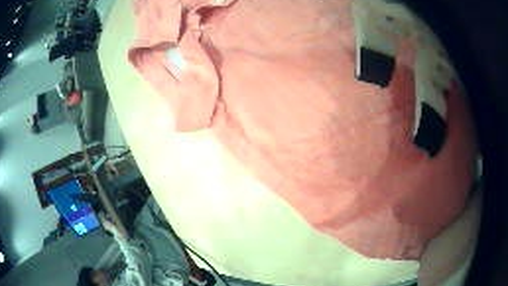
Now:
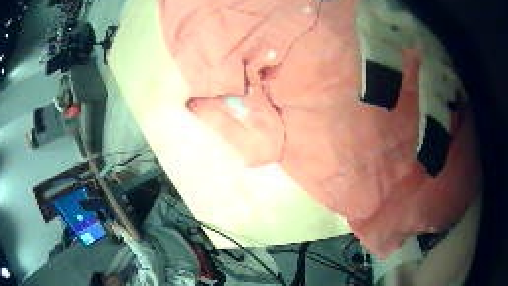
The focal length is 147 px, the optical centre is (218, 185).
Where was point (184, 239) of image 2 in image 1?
[174, 240]
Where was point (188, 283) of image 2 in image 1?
[175, 283]
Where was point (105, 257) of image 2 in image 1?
[97, 248]
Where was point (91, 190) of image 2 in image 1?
[84, 183]
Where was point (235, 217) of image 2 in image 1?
[216, 245]
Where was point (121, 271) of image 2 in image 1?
[109, 267]
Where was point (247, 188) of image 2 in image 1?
[229, 220]
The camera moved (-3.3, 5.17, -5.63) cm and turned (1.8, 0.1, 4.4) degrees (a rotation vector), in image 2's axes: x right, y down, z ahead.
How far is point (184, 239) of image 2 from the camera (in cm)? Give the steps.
In image 1: (174, 240)
Lens distortion: small
Corrected for the turn = (174, 240) rotated by (-1.8, -0.1, -4.4) degrees = (178, 249)
Disparity in y = 249 - 239 = 10 px
Pixels from centre = 249 - 185 = 64 px
Depth = (focal length · move down - pixels from centre · move ahead) / disparity = (147 · 5.17 - 64 · (-5.63)) / 10 = (759.99 - (-360.32)) / 10 = 1120.31 / 10 = 112.0 cm
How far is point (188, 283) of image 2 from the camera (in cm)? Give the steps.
In image 1: (175, 283)
Lens distortion: too large to triangulate
Depth by eye ≈ 96.7 cm
